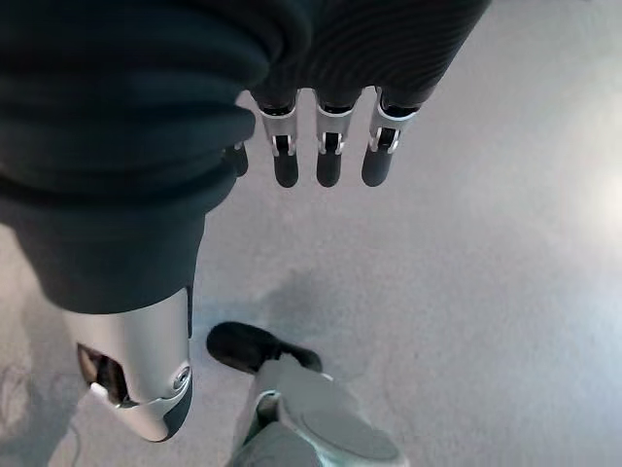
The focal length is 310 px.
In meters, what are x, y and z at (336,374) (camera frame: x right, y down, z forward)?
(0.067, 0.212, 0.515)

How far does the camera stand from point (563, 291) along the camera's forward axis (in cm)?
55.1

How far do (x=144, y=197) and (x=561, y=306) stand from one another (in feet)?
2.312

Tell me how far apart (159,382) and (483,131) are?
2.279 ft

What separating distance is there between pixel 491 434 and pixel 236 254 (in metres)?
0.520

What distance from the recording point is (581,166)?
1.956 ft

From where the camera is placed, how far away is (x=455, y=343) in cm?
53.0

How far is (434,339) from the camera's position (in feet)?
1.739

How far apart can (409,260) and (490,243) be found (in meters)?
0.153

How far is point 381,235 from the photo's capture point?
55.8cm

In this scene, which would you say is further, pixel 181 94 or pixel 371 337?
pixel 371 337

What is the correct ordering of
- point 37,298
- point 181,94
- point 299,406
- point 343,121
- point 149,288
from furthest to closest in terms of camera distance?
1. point 37,298
2. point 299,406
3. point 343,121
4. point 149,288
5. point 181,94

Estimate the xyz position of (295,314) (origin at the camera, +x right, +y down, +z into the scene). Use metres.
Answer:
(-0.002, 0.116, 0.529)

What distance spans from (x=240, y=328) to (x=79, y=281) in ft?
1.451

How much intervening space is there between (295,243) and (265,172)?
0.145m

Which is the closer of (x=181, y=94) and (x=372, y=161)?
(x=181, y=94)

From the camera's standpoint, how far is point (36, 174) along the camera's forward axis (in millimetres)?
57

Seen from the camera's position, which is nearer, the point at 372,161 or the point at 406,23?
the point at 406,23

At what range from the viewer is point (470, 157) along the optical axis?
1.937 ft

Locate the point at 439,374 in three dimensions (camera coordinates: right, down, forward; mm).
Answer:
(241, 213, 521)

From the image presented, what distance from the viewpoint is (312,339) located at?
52.4 centimetres

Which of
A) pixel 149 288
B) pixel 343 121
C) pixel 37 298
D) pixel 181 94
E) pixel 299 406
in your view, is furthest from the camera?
pixel 37 298

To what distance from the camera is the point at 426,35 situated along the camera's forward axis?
75 millimetres
